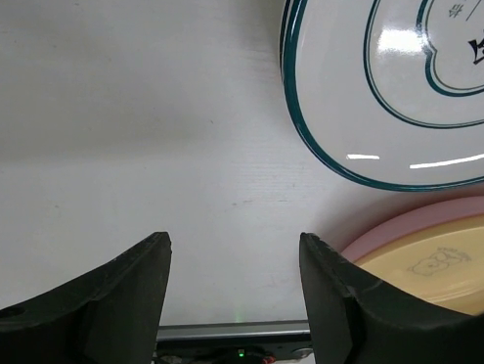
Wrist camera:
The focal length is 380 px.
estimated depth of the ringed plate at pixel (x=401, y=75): 17 centimetres
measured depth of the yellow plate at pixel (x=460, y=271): 33 centimetres
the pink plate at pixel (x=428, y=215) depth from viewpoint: 25 centimetres
